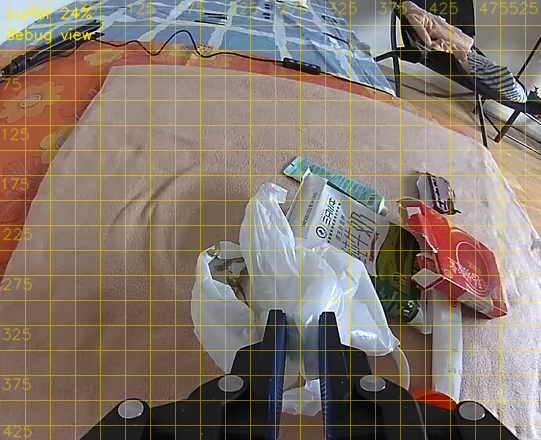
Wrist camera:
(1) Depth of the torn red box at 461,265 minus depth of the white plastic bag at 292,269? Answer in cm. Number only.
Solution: 9.2
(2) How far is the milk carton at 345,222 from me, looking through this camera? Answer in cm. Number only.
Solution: 24.5
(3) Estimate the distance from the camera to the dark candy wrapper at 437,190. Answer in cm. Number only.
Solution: 34.5
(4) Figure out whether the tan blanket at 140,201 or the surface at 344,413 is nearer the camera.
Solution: surface at 344,413
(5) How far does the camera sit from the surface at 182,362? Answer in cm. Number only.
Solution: 18.2
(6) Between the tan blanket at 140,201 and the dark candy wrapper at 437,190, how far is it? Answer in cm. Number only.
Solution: 31.8
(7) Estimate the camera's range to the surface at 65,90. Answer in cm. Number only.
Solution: 35.2
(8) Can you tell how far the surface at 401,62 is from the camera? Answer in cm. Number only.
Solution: 163.0
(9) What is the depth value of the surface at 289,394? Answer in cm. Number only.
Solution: 13.1
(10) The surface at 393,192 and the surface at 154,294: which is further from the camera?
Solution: surface at 393,192
